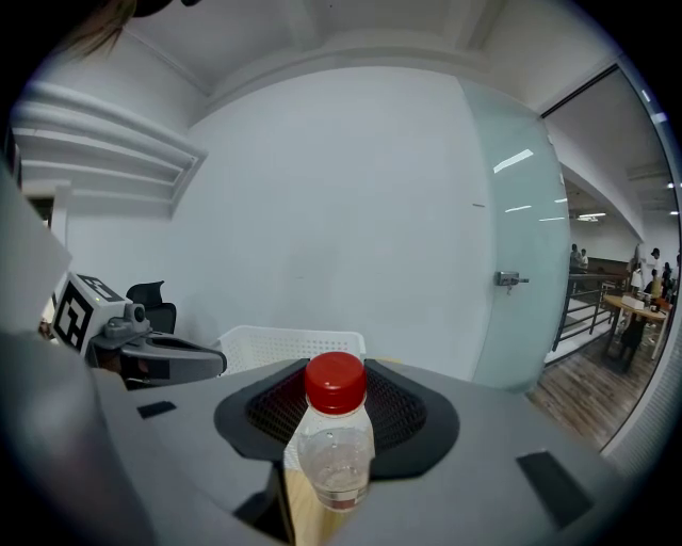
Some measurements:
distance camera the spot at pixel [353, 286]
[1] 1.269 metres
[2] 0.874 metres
2
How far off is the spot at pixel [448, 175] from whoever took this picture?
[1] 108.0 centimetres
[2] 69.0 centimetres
2
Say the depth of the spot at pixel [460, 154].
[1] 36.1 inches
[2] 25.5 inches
2
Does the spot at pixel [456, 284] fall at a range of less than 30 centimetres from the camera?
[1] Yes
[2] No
2
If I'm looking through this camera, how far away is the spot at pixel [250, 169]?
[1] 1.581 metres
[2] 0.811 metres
2
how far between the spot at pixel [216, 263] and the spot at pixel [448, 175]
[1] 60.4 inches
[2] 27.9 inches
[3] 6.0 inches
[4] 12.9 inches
1
